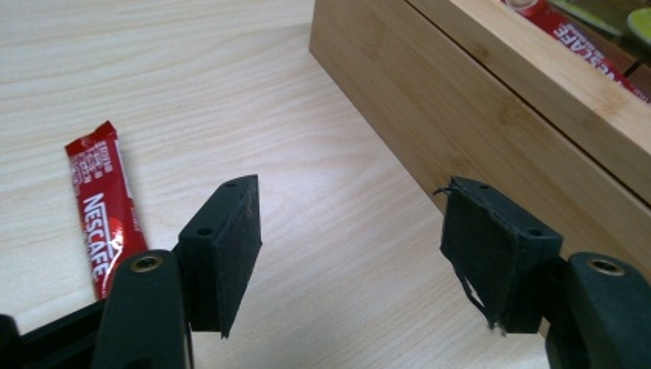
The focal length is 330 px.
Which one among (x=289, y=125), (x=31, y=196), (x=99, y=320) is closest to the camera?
(x=99, y=320)

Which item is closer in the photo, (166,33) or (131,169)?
(131,169)

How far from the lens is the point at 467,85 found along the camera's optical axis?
0.139 m

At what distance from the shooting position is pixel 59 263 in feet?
0.449

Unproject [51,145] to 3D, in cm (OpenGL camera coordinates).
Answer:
(-14.0, 2.0, -16.8)

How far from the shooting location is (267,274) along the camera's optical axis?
14.7 centimetres

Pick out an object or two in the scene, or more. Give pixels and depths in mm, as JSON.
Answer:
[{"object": "Nescafe sachet", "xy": [103, 202], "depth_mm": 143}]

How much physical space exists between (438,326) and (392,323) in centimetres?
2.1

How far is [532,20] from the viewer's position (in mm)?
164

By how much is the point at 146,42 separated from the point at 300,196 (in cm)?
15.7

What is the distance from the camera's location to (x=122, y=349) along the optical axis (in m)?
0.048

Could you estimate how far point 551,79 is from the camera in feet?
0.361

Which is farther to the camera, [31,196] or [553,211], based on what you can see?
[31,196]

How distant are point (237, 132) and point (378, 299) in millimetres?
117

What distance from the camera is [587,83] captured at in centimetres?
11.1

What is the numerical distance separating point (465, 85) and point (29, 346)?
0.153 meters

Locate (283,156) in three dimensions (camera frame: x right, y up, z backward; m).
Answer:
(-0.024, 0.016, -0.185)

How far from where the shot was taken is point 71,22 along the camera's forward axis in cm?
22.4
